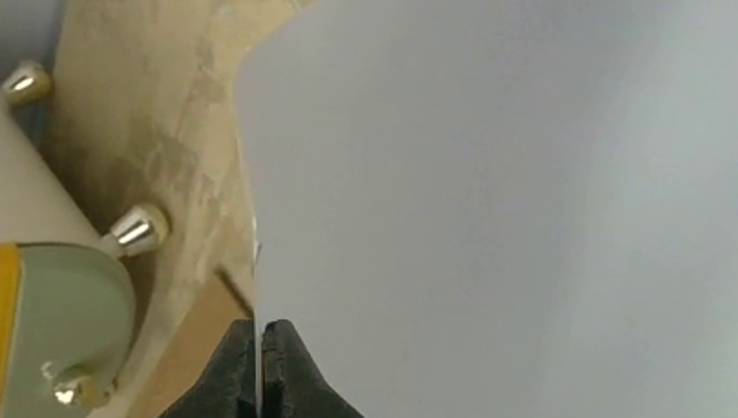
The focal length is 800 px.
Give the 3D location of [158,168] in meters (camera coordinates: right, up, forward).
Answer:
(-0.108, 0.020, 0.397)

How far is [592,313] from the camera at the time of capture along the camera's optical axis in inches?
10.24

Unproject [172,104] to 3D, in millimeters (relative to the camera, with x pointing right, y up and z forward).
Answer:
(-95, 50, 376)

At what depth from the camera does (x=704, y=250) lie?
0.234 metres

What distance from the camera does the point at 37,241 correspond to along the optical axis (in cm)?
32.1

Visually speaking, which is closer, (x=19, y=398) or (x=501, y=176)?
(x=501, y=176)

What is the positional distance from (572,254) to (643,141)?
4.3cm

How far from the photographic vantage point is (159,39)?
0.369m

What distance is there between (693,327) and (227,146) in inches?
8.07

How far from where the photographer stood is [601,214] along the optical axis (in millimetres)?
252

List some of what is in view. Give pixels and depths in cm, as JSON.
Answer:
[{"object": "sheet", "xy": [649, 156], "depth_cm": 23.8}]

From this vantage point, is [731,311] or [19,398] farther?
[19,398]

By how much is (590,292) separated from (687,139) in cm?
5.7

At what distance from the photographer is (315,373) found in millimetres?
113

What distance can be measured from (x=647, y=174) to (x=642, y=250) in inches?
0.92

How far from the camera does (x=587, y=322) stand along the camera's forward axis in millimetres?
262

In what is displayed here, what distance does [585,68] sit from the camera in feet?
0.795

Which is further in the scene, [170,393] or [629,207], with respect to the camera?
[170,393]
